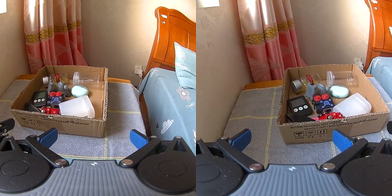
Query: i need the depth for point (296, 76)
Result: approximately 44.1 centimeters
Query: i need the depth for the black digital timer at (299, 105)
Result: approximately 34.0 centimeters
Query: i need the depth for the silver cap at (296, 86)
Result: approximately 37.3 centimeters
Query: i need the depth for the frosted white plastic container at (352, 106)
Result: approximately 27.7 centimeters
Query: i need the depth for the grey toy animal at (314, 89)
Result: approximately 33.0 centimeters
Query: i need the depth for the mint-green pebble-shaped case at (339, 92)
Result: approximately 35.5 centimeters
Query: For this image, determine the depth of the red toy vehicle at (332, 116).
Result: approximately 24.3 centimeters
